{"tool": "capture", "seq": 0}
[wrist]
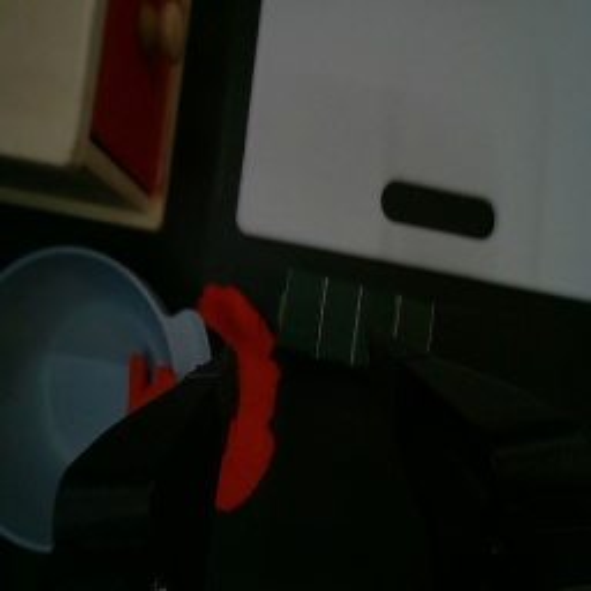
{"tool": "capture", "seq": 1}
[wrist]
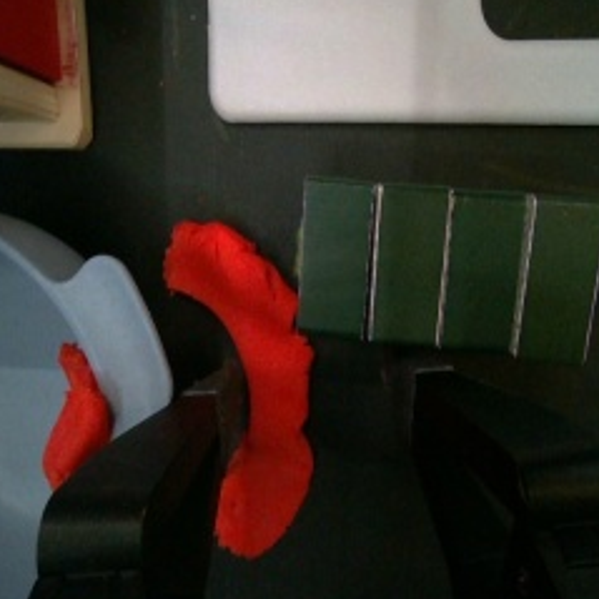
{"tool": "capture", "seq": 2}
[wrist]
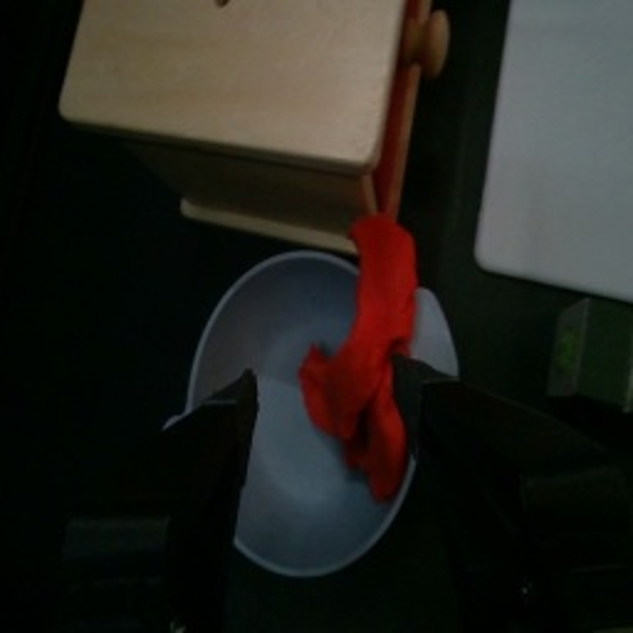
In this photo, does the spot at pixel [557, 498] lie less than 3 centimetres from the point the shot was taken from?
no
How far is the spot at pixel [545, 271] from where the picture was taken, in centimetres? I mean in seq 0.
Its depth is about 25.4 centimetres.
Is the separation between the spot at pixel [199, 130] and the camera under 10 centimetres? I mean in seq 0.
no
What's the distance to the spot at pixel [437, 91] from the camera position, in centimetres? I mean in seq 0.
Depth: 26.2 centimetres.
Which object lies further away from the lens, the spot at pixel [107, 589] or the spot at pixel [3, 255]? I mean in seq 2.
Looks like the spot at pixel [3, 255].
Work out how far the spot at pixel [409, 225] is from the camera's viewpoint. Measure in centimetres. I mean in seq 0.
25.2 centimetres or so.
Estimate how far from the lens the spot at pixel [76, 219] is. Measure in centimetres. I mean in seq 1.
Estimated at 15.5 centimetres.
